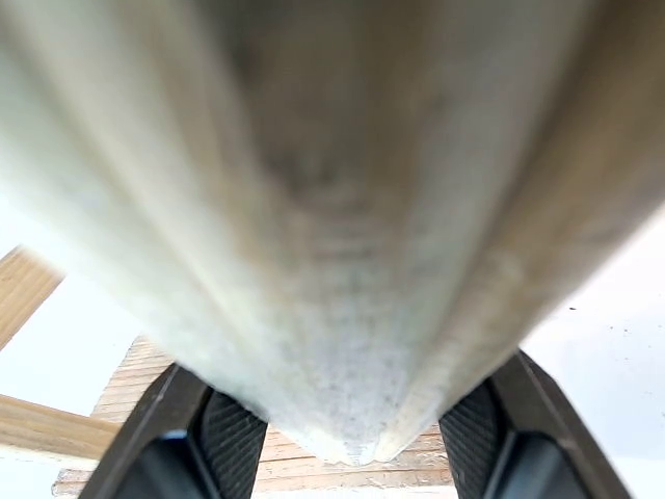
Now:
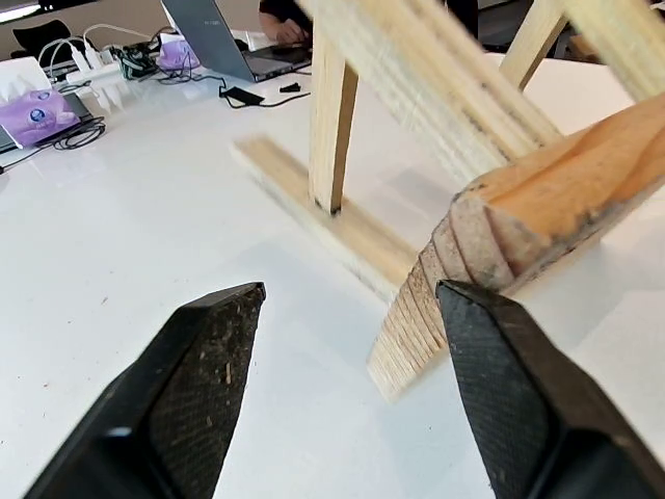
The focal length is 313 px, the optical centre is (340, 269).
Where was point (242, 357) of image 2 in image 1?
on the gripper
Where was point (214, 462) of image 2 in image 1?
on the gripper
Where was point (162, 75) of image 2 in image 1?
out of view
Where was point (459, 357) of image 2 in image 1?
on the gripper
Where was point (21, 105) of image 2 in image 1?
out of view
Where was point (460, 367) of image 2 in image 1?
on the gripper
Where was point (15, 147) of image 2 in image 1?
out of view
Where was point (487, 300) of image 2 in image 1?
on the gripper
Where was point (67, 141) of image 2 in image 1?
out of view
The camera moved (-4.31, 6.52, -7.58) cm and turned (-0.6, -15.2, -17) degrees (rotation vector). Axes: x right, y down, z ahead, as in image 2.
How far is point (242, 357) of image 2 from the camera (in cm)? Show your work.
In image 1: it moves with the camera, so can't triangulate
Estimated depth ≈ 8.6 cm
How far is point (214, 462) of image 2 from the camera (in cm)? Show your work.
In image 1: it moves with the camera, so can't triangulate
Estimated depth ≈ 7.0 cm
